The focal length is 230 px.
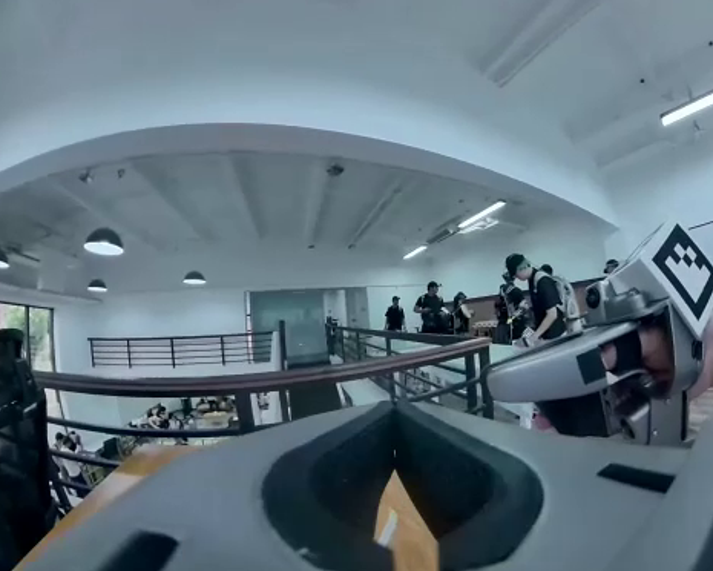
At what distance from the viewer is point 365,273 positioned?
20.265ft

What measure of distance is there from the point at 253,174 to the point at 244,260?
293.6 cm

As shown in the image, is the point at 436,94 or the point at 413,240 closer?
the point at 436,94

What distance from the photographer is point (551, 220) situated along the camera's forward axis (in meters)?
3.772

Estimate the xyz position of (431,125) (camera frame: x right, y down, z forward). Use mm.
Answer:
(481, -1106, 1344)

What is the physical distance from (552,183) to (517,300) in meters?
1.996

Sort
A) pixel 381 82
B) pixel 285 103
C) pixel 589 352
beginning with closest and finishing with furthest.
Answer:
pixel 589 352 < pixel 285 103 < pixel 381 82

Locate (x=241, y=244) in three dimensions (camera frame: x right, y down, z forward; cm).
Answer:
(-319.5, -111.8, 618.0)

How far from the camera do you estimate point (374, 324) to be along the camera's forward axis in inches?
229.96

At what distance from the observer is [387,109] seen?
4.153 ft

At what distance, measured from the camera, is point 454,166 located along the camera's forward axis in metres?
1.391

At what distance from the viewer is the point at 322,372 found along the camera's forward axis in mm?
981

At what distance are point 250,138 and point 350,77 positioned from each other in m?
0.793

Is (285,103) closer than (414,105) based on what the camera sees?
Yes

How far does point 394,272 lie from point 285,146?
5.130 meters

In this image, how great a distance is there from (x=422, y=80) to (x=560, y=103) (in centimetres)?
219.0

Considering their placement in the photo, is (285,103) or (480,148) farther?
(480,148)

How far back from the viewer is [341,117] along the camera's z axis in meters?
1.157

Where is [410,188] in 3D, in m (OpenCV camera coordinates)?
(0.983, -1.862, 4.118)

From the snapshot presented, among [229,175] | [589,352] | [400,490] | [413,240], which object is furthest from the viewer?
[413,240]

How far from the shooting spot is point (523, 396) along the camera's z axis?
11.4 centimetres

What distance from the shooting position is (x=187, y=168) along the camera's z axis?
3.285m

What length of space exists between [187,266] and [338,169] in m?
5.556
